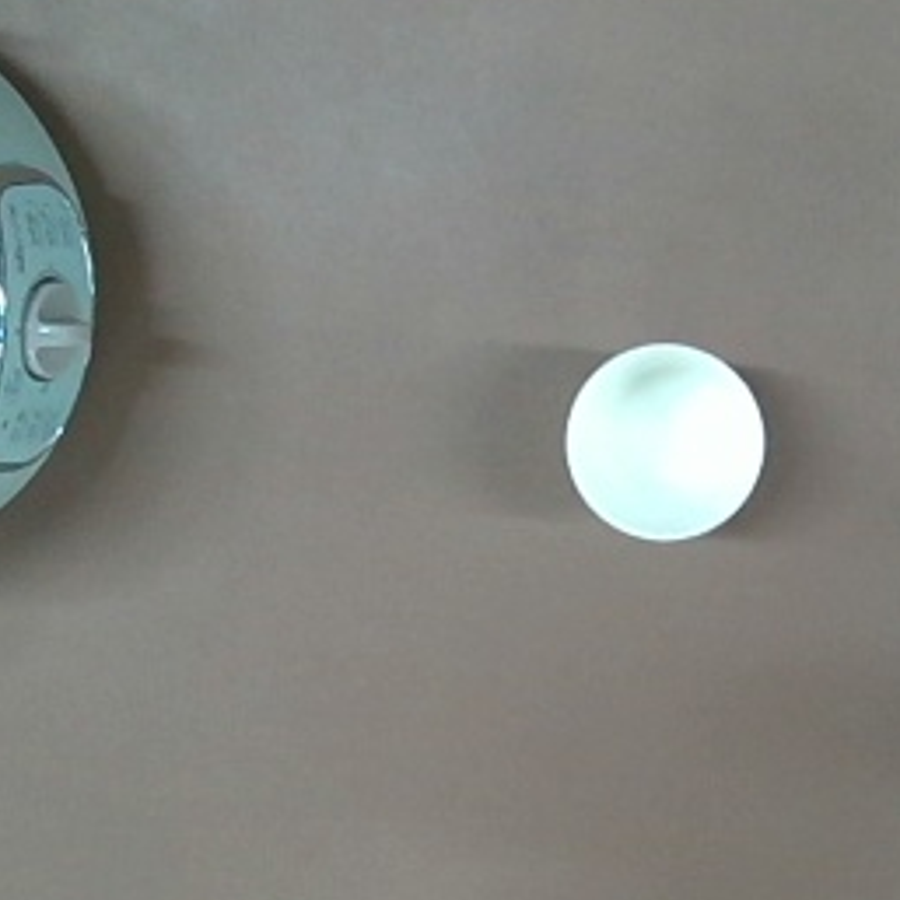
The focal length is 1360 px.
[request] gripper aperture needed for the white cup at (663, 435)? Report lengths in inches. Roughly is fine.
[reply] about 3 inches
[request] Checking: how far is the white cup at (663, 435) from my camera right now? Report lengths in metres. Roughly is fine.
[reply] about 0.55 metres
